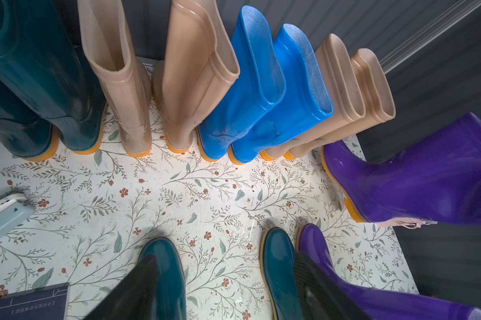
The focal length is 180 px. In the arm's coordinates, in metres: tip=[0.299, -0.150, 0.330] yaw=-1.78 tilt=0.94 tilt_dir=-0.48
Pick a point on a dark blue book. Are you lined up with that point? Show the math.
Dark blue book: pixel (43, 304)
Going straight down, the gripper lands at: (172, 250)
Gap right in the picture ≈ -0.181 m
Gap up in the picture ≈ -0.069 m
Picture right, in the arm's axes = (cos(yaw), sin(yaw)) = (cos(-1.78), sin(-1.78)) = (-0.208, -0.978)
Picture up, in the arm's axes = (-sin(yaw), cos(yaw)) = (0.978, -0.208)
Move = gap right · picture right + gap up · picture up = -0.181 · (-0.208, -0.978) + (-0.069) · (0.978, -0.208) = (-0.030, 0.191) m
Target = tip + move = (0.299, -0.150) + (-0.030, 0.191) = (0.269, 0.041) m
Length of the move = √((-0.030)² + 0.191²) = 0.193 m
Lined up (within 0.02 m)? 0.193 ≥ 0.02, so no
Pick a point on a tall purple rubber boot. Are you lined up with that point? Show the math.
Tall purple rubber boot: pixel (425, 184)
Going straight down, the gripper lands at: (172, 250)
Gap right in the picture ≈ 0.422 m
Gap up in the picture ≈ 0.101 m
Picture right, in the arm's axes = (cos(yaw), sin(yaw)) = (cos(-1.78), sin(-1.78)) = (-0.208, -0.978)
Picture up, in the arm's axes = (-sin(yaw), cos(yaw)) = (0.978, -0.208)
Move = gap right · picture right + gap up · picture up = 0.422 · (-0.208, -0.978) + 0.101 · (0.978, -0.208) = (0.011, -0.434) m
Target = tip + move = (0.299, -0.150) + (0.011, -0.434) = (0.310, -0.584) m
Length of the move = √(0.011² + (-0.434)²) = 0.434 m
Lined up (within 0.02 m)? 0.434 ≥ 0.02, so no
